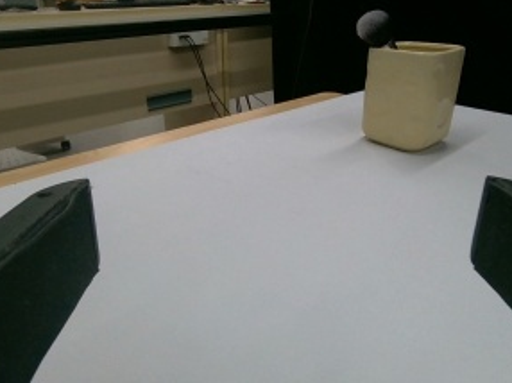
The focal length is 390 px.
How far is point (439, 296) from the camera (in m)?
0.229
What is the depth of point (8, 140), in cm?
128.7
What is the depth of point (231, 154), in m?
0.441
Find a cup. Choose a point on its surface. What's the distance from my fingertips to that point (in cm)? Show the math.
Where the fingertips would meet: at (275, 194), depth: about 11.4 cm
Cup: at (410, 95), depth: about 40.4 cm
Forward = object depth - fingertip depth = 40.4 - 11.4 = 29.0 cm
Right of the fingertips: about 16.6 cm
Down from the fingertips: about -8.4 cm
Straight-line distance = sqrt(forward^2 + right^2 + down^2) = sqrt(29.0^2 + 16.6^2 + (-8.4)^2) = 34.5 cm
